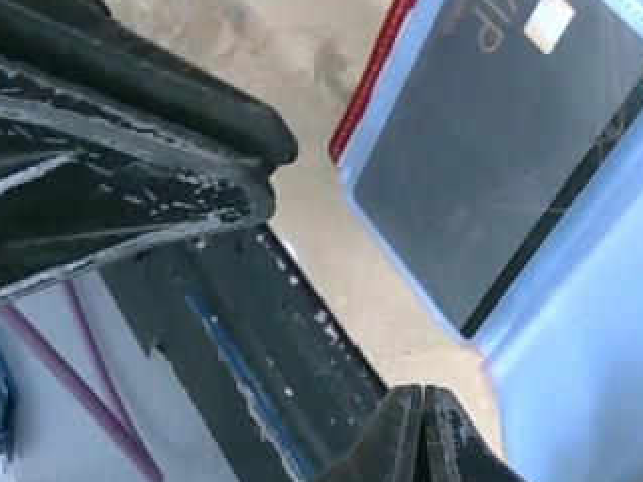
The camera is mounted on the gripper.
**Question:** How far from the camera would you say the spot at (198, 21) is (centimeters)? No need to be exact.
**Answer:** 31 cm

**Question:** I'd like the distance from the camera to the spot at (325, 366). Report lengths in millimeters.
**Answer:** 273 mm

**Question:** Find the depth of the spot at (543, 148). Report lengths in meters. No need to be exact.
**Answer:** 0.16 m

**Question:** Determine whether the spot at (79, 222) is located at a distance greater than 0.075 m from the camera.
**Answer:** Yep

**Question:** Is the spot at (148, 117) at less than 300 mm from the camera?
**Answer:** Yep

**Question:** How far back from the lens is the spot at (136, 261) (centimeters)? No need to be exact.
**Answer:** 38 cm

